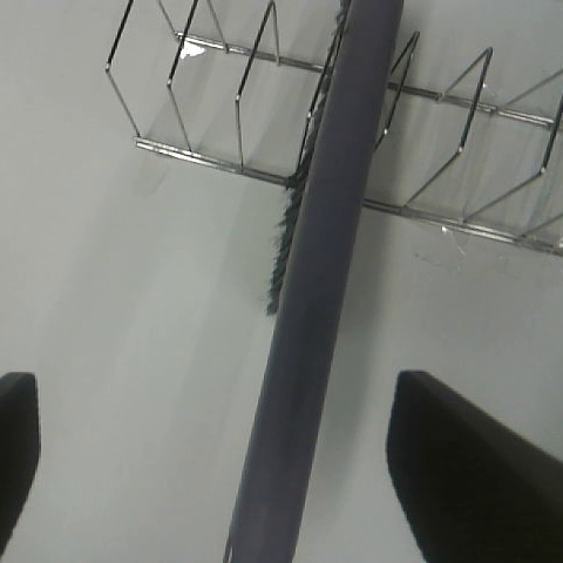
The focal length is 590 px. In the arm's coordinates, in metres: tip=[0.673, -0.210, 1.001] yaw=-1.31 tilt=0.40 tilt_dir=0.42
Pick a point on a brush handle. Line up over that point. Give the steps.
Brush handle: at (264, 530)
Where the gripper would land: (231, 320)
Error right in the picture ~ 0.016 m
Error up in the picture ~ -0.076 m
Picture right, in the arm's axes = (cos(yaw), sin(yaw)) = (cos(-1.31), sin(-1.31)) = (0.258, -0.966)
Picture up, in the arm's axes = (-sin(yaw), cos(yaw)) = (0.966, 0.258)
Move = error right * picture right + error up * picture up = 0.016 * (0.258, -0.966) + (-0.076) * (0.966, 0.258) = (-0.069, -0.035) m
Target = tip + move = (0.673, -0.210) + (-0.069, -0.035) = (0.604, -0.245) m
Distance to move = sqrt((-0.069)**2 + (-0.035)**2) = 0.077 m
Lined up to begin with (within 0.02 m)? 0.077 >= 0.02, so no
